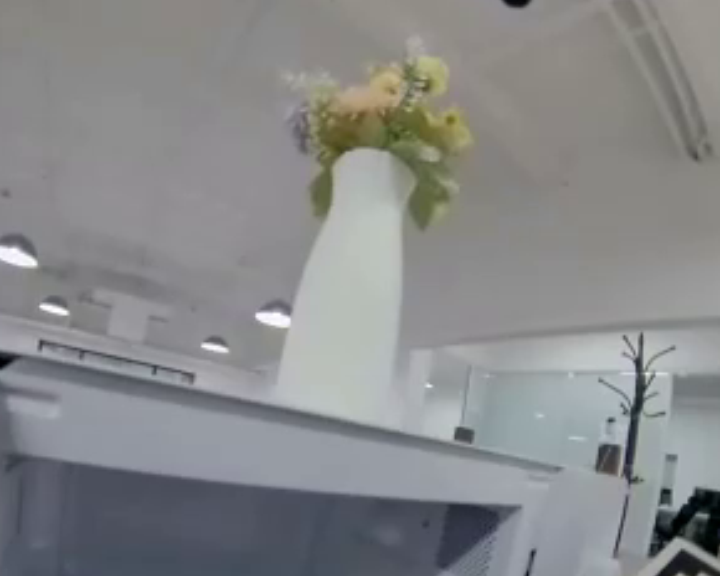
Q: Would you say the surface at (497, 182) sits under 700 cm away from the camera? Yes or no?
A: Yes
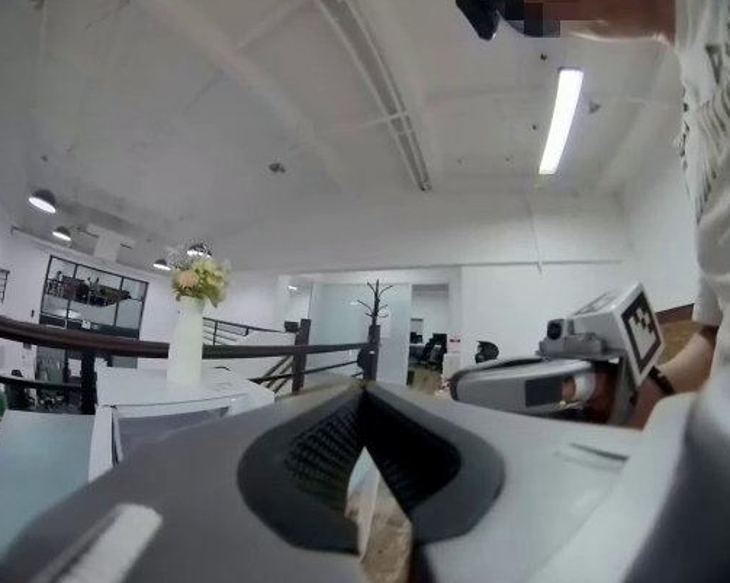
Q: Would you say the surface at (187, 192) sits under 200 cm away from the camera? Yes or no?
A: No
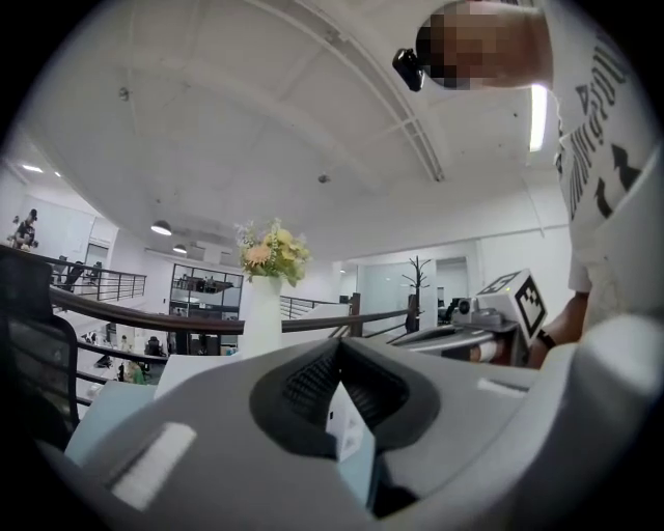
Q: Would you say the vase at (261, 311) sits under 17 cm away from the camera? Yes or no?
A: No
